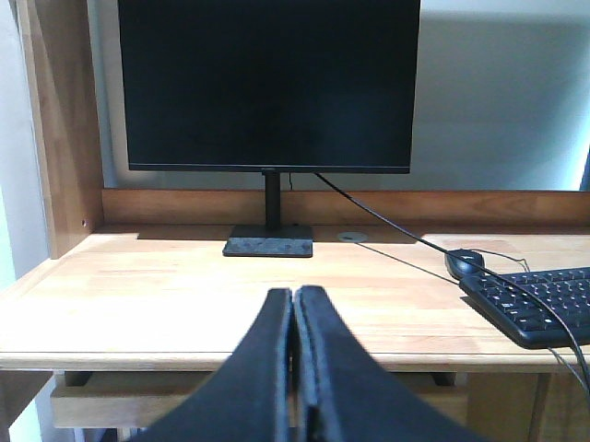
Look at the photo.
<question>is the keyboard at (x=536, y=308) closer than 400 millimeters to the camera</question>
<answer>nope</answer>
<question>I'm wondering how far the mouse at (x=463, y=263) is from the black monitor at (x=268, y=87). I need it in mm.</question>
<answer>About 462 millimeters, straight-line.</answer>
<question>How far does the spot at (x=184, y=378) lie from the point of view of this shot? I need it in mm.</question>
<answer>Maybe 589 millimeters.</answer>
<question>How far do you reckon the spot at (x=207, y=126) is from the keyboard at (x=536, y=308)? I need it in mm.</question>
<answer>Straight line: 612 millimeters.</answer>
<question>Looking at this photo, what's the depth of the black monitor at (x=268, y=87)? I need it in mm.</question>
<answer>843 millimeters or so.</answer>
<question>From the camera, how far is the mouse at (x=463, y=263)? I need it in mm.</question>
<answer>Its depth is about 767 millimeters.</answer>
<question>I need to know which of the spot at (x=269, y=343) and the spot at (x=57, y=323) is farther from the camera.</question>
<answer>The spot at (x=57, y=323) is deeper.</answer>
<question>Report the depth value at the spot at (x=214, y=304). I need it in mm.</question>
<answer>Roughly 674 millimeters.</answer>
